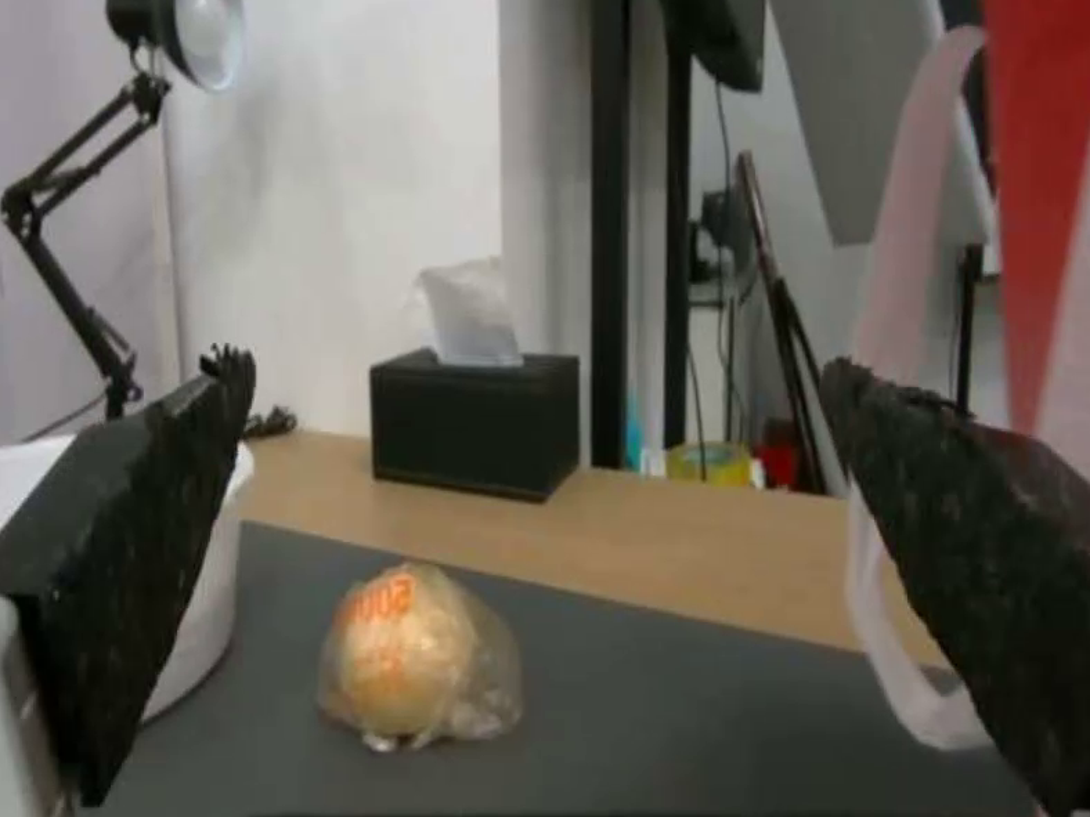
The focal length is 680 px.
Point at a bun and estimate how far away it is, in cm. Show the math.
Position in the image: (418, 661)
Endpoints: (320, 661), (517, 649)
Size in the image = √((517 − 320)² + (661 − 649)²) = 197 px
Real size ≈ 11.1 cm
Distance from the camera = focal length × real size ÷ size in the image = 680 × 11.1 ÷ 197 = 38.3 cm
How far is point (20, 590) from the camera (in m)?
0.068
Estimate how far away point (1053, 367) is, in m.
0.113
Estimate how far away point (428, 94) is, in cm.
80.8
